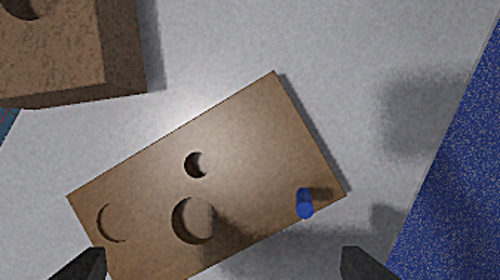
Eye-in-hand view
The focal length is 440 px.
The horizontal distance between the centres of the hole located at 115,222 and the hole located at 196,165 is 4.6 centimeters.
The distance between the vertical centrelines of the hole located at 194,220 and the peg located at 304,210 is 4.8 centimeters.
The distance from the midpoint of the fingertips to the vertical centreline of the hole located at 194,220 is 2.4 centimeters.
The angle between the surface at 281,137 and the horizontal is 0 deg.
